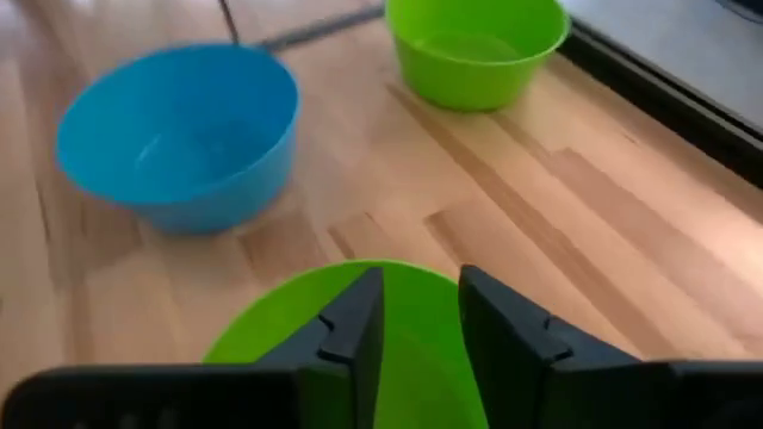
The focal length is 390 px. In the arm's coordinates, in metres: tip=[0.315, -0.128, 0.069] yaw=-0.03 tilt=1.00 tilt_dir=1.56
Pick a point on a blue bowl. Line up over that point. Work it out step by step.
Blue bowl: pixel (175, 130)
Spot straight below the gripper: (417, 353)
Error right in the image ≈ -0.149 m
Error up in the image ≈ 0.142 m
Image right, in the arm's axes = (cos(yaw), sin(yaw)) = (cos(-0.03), sin(-0.03)) = (1.000, -0.030)
Image up, in the arm's axes = (-sin(yaw), cos(yaw)) = (0.030, 1.000)
Move = error right × image right + error up × image up = -0.149 × (1.000, -0.030) + 0.142 × (0.030, 1.000) = (-0.145, 0.146) m
Goal = tip + move = (0.315, -0.128) + (-0.145, 0.146) = (0.170, 0.018) m
Length of the move = √((-0.145)² + 0.146²) = 0.206 m
Already lined up (within 0.02 m)? 0.206 ≥ 0.02, so no
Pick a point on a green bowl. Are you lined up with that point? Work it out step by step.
Green bowl: pixel (475, 43)
Spot straight below the gripper: (417, 353)
Error right in the image ≈ 0.057 m
Error up in the image ≈ 0.246 m
Image right, in the arm's axes = (cos(yaw), sin(yaw)) = (cos(-0.03), sin(-0.03)) = (1.000, -0.030)
Image up, in the arm's axes = (-sin(yaw), cos(yaw)) = (0.030, 1.000)
Move = error right × image right + error up × image up = 0.057 × (1.000, -0.030) + 0.246 × (0.030, 1.000) = (0.064, 0.244) m
Goal = tip + move = (0.315, -0.128) + (0.064, 0.244) = (0.379, 0.116) m
Length of the move = √(0.064² + 0.244²) = 0.252 m
Lined up (within 0.02 m)? 0.252 ≥ 0.02, so no
